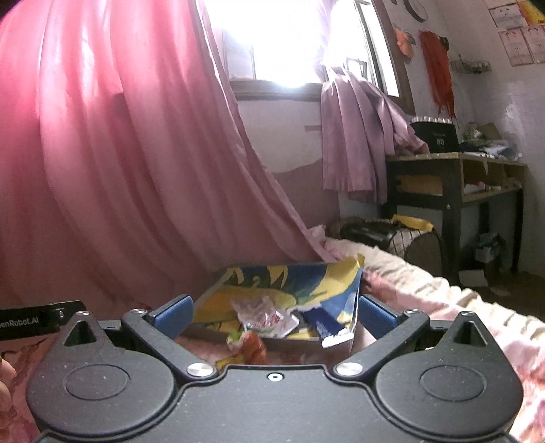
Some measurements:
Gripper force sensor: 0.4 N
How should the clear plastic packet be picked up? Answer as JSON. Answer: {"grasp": "pinch a loose edge gently", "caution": "avoid squeezing hard or tearing the plastic"}
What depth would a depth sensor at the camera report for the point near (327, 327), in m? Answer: 0.366 meters, roughly.
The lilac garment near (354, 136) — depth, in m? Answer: It's roughly 0.790 meters from the lens.
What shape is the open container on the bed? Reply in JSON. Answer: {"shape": "rectangular"}
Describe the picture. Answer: A black gripper with blue pads faces an open patterned box of small packets on a bed, with a draped pink curtain, a bright window and a desk behind.
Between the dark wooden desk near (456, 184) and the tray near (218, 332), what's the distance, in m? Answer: It comes to 0.759 meters.
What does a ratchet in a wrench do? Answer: It lets the handle swing back without turning the fastener the other way.
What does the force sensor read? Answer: 0.4 N
